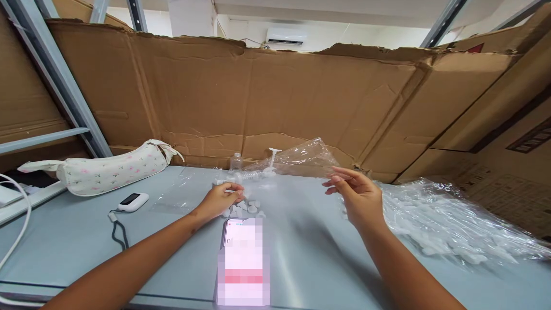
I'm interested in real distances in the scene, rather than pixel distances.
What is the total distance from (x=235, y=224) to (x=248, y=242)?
0.048 meters

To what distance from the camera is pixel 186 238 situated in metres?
0.238

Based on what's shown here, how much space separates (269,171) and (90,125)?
58.0 centimetres

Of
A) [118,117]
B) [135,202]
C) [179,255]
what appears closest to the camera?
[179,255]

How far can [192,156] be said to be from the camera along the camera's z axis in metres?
0.491

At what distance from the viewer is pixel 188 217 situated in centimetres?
24.5

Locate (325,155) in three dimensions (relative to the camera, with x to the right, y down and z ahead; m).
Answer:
(0.087, 0.000, 0.303)

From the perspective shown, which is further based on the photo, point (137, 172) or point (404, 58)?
point (404, 58)

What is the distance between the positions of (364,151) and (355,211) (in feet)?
1.168

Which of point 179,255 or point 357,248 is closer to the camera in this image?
point 179,255

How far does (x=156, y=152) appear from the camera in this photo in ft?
1.278

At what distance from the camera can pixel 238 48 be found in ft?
1.144

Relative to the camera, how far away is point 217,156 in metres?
0.507

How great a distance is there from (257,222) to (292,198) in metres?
0.170

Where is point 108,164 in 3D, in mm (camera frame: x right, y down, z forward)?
(-400, 29, 289)

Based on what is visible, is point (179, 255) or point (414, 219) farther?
point (414, 219)

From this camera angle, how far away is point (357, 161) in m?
0.596

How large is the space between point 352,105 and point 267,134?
0.840 feet

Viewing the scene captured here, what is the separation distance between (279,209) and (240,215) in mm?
107

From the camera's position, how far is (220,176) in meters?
0.476

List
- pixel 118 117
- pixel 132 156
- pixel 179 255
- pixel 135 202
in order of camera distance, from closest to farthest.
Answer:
pixel 179 255 < pixel 135 202 < pixel 132 156 < pixel 118 117

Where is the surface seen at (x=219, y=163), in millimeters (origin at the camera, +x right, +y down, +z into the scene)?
(-200, 41, 517)

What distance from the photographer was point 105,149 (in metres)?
0.397
